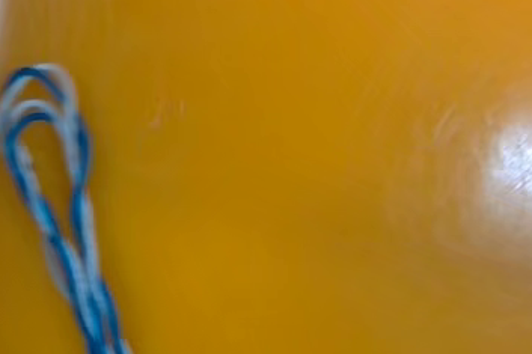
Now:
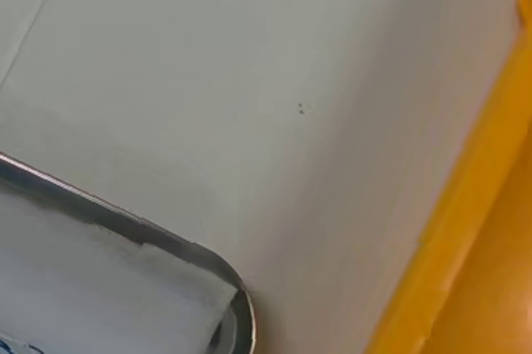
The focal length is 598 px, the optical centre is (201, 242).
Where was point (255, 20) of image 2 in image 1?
out of view
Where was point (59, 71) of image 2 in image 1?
out of view
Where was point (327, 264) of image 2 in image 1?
out of view
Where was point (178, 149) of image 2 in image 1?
out of view
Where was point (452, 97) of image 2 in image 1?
out of view
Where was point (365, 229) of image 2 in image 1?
out of view
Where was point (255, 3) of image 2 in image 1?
out of view
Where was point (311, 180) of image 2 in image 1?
out of view
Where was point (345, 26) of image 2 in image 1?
out of view
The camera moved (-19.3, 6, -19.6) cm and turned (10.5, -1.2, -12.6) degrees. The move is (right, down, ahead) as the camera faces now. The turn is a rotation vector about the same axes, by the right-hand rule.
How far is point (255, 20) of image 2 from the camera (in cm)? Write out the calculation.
Same point in image 1: out of view, so can't triangulate
Estimated depth ≈ 29.7 cm
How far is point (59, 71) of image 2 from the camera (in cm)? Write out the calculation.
Same point in image 1: out of view, so can't triangulate
Estimated depth ≈ 29.7 cm
